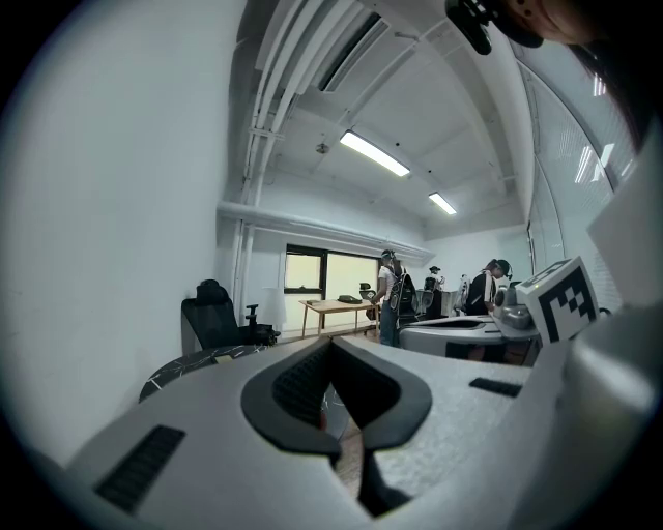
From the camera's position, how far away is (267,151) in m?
1.715

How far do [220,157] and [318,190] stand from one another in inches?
77.74

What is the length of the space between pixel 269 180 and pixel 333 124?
139.5 centimetres

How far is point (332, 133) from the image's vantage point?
6.396 ft

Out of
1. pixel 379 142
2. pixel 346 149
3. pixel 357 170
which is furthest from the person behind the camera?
pixel 357 170

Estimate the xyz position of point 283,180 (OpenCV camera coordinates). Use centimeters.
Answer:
(-84.0, -151.3, 261.9)

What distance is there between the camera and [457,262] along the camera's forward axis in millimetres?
3835

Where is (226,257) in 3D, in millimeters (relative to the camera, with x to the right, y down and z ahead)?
(-1584, -84, 2158)

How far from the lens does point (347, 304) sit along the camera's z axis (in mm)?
2522

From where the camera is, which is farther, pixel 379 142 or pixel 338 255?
pixel 338 255

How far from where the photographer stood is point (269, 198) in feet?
8.083

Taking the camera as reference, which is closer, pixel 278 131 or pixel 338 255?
pixel 278 131

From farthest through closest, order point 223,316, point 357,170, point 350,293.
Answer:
point 350,293, point 357,170, point 223,316

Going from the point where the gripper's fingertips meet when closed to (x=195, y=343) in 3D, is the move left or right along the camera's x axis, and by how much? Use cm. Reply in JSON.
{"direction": "left", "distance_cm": 112.8}

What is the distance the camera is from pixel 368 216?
364.9 centimetres

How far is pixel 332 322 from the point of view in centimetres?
322.5

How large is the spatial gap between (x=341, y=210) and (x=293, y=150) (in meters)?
1.519

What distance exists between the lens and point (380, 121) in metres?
1.835

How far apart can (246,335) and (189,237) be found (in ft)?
3.946

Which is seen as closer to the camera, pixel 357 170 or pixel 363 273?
pixel 357 170

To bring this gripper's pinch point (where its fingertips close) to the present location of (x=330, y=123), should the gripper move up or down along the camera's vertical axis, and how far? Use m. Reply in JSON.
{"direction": "up", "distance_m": 2.027}

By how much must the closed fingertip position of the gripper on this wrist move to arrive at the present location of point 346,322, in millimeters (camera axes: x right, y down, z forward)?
(389, 1309, 3289)

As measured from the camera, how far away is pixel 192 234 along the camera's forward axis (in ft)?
3.510

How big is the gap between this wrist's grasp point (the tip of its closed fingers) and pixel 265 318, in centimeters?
68.7

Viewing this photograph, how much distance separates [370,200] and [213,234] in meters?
3.473

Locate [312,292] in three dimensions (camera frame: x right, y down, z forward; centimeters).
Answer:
(-34.2, 61.2, 315.0)

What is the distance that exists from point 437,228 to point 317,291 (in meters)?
4.421
